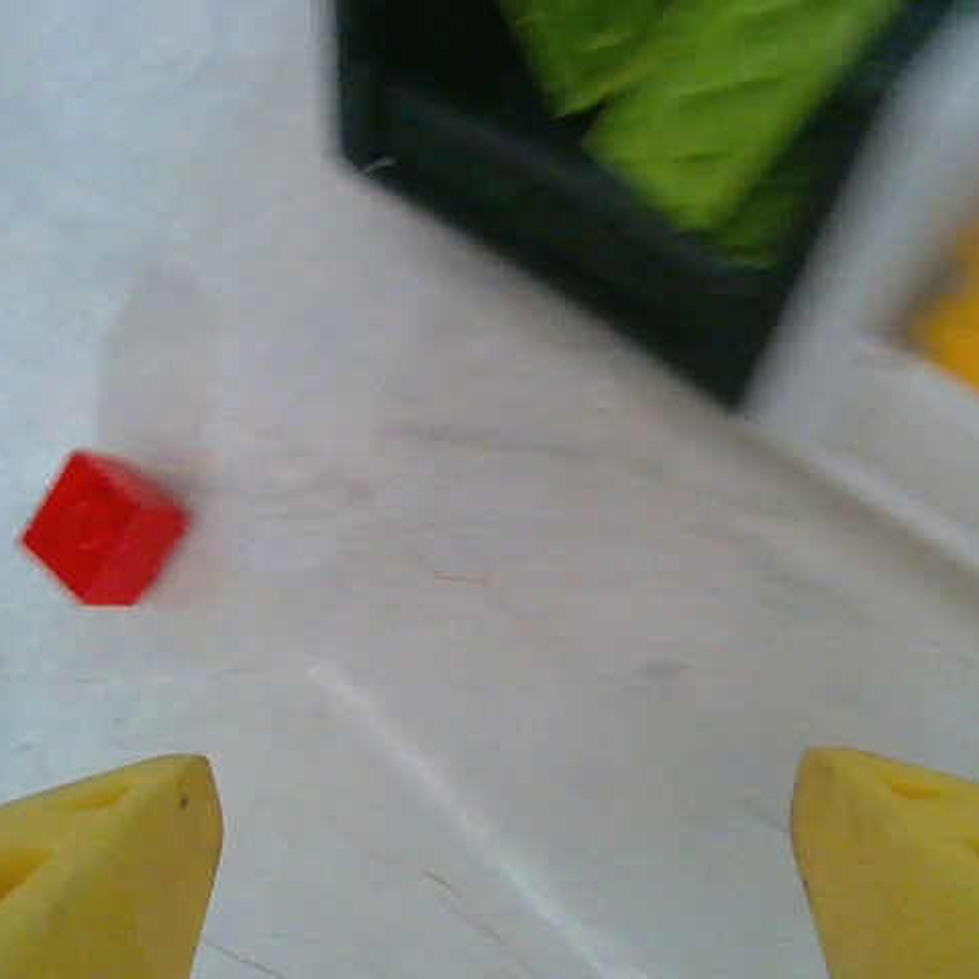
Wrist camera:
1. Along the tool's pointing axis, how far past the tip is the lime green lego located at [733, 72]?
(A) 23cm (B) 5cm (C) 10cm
(C) 10cm
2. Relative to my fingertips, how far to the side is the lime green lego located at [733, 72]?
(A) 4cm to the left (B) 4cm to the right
(B) 4cm to the right
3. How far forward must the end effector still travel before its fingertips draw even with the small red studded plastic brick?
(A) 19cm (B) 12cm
(B) 12cm
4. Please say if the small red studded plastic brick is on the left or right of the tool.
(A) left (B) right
(A) left
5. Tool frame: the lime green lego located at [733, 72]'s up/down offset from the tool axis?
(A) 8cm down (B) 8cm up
(B) 8cm up
